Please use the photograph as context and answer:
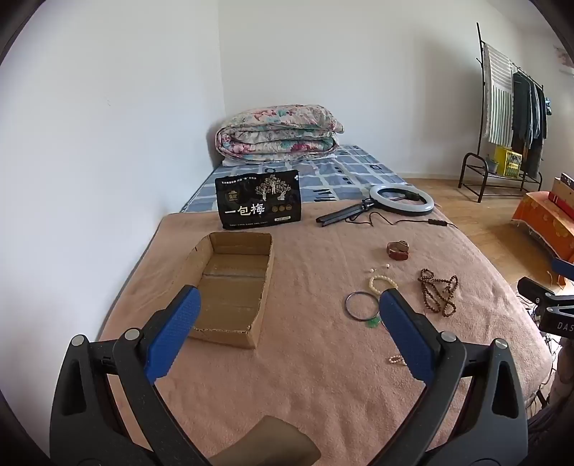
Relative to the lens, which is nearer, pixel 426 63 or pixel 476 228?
pixel 476 228

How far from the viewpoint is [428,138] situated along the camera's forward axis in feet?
5.32

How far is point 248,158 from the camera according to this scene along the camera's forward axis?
4.012 feet

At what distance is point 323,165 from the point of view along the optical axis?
3.837 ft

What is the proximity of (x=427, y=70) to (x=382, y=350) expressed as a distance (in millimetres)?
2135

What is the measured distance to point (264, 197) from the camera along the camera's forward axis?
0.61 metres

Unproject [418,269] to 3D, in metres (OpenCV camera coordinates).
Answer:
(0.300, 0.098, 0.440)

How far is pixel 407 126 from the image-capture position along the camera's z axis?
1.58 meters

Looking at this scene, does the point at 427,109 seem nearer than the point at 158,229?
No

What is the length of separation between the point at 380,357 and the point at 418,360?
0.29 metres

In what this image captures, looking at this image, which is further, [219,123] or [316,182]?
[219,123]

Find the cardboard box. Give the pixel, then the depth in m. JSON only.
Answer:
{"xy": [231, 283], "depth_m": 0.445}

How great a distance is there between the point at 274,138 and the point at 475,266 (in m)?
1.13

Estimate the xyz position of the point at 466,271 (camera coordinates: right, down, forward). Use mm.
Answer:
(438, 112, 403)

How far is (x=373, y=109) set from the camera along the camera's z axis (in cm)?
151.4

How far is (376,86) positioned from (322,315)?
5.811 feet

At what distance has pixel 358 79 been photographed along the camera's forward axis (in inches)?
54.64

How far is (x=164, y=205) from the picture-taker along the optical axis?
69.7 centimetres
